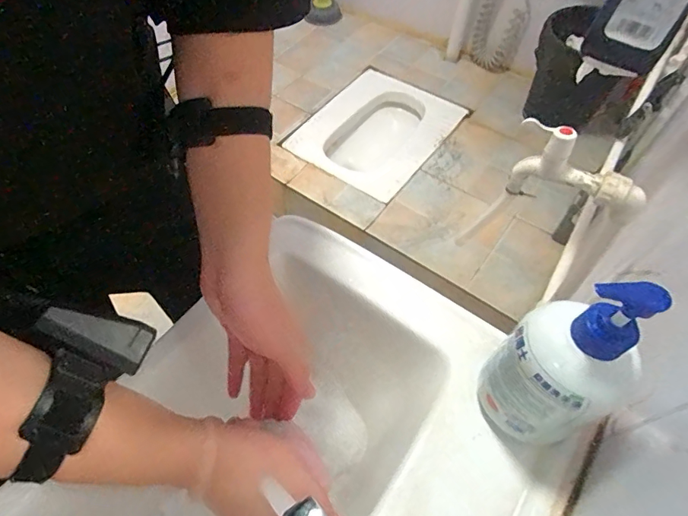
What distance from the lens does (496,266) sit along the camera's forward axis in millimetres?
1212

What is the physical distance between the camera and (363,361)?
0.479 m

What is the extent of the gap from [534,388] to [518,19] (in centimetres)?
150.1

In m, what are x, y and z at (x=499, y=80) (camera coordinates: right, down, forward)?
(0.525, -0.609, 1.554)

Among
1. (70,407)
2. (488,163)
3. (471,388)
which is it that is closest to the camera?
(70,407)

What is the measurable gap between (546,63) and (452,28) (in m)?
0.357

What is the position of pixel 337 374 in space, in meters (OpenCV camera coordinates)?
(-0.009, 0.125, 0.495)

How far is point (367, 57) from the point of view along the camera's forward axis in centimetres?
162.7

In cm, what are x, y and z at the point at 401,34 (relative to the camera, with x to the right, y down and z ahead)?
(20.8, -83.7, 164.9)

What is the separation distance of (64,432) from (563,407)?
1.016 ft

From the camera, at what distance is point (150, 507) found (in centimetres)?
42.3

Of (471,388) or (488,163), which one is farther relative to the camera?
(488,163)

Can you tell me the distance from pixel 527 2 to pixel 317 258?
1388mm

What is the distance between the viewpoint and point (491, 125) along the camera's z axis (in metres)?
1.507

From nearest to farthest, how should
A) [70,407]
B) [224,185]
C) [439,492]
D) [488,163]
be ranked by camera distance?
1. [70,407]
2. [224,185]
3. [439,492]
4. [488,163]

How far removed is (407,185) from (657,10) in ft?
2.662

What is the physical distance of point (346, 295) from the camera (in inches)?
18.53

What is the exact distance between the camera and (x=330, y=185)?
1292mm

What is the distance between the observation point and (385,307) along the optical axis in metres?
0.458

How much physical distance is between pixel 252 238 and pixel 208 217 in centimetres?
3.9

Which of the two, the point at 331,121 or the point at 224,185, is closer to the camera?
the point at 224,185

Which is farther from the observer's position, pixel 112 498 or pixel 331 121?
pixel 331 121

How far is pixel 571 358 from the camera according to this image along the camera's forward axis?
1.017 ft
